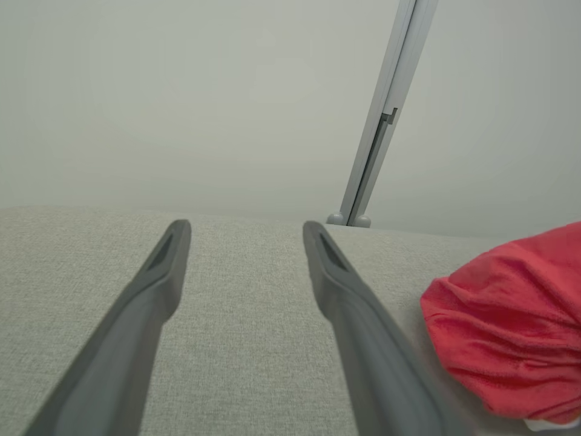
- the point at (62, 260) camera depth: 274 millimeters.
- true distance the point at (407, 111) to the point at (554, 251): 500 millimeters.
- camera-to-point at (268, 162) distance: 669 millimeters.
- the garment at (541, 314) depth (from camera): 198 millimeters.
